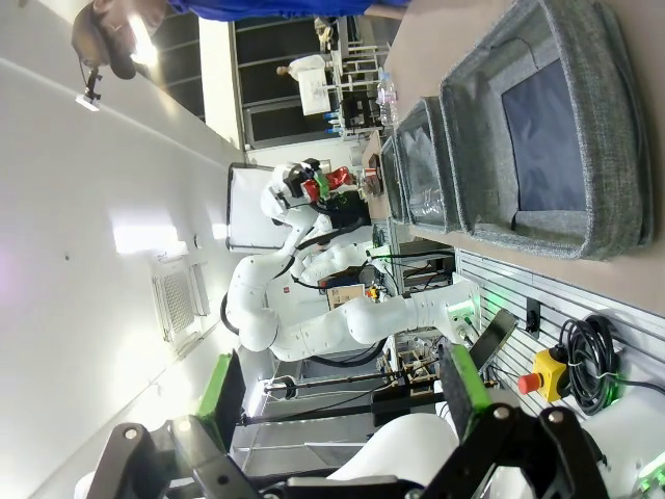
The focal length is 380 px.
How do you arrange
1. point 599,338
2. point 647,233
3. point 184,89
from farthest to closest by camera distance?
point 184,89 > point 599,338 > point 647,233

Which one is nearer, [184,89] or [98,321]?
[98,321]

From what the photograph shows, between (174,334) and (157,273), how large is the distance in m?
0.532

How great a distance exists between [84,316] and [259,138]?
14.942 ft

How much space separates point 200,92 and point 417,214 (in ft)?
17.410

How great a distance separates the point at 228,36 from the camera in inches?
190.15

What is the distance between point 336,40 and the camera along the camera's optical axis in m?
3.742

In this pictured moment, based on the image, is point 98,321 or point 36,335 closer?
point 36,335

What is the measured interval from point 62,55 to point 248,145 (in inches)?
162.94

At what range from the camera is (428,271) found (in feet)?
8.338

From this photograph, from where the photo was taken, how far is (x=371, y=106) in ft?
17.479

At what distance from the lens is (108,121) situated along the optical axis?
7.647 ft

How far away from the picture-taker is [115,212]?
236.7cm

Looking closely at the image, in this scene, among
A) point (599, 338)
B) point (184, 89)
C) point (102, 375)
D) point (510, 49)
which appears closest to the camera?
point (510, 49)

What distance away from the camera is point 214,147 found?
16.056 ft

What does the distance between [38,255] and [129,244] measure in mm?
972

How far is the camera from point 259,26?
5.171m

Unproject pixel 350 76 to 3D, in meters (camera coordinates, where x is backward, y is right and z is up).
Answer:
(-5.197, 0.260, 2.709)

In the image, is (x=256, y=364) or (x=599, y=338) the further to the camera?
(x=256, y=364)

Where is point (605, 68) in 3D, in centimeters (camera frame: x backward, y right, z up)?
(-20.5, 20.6, 14.3)

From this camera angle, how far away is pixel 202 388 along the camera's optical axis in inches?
126.79

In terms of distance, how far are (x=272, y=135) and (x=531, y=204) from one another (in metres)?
5.818

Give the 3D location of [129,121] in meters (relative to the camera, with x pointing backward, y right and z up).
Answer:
(-2.653, -1.682, 1.124)
